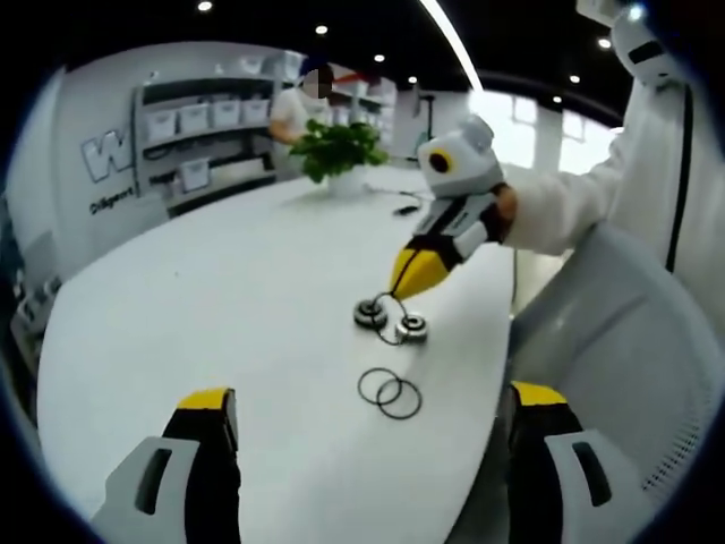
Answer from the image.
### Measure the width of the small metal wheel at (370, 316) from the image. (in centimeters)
4.0 centimeters

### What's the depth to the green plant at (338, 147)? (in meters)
0.726 meters

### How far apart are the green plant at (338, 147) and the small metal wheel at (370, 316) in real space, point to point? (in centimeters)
66.3 centimeters

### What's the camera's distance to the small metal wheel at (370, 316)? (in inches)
11.4 inches

